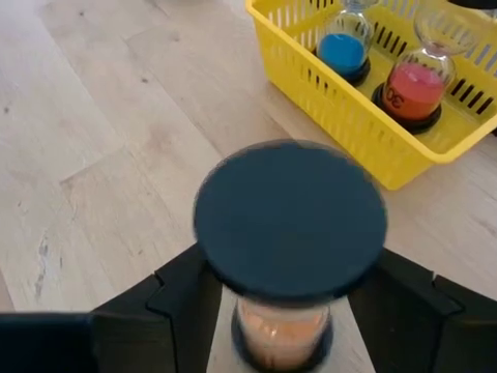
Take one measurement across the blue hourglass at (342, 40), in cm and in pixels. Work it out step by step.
Actual size: about 3.3 cm
Endpoints: (320, 38), (370, 43)
Apparent size = sqrt((370 - 320)^2 + (43 - 38)^2) = 50 px
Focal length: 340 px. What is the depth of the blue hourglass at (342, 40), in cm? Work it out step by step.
Depth = focal length * actual size / apparent size = 340 * 3.3 / 50 = 22.4 cm
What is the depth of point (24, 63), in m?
0.266
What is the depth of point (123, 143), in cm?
22.5
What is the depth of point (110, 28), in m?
0.288
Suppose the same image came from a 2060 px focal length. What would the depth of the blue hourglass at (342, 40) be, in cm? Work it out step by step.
Depth = focal length * actual size / apparent size = 2060 * 3.3 / 50 = 136.0 cm
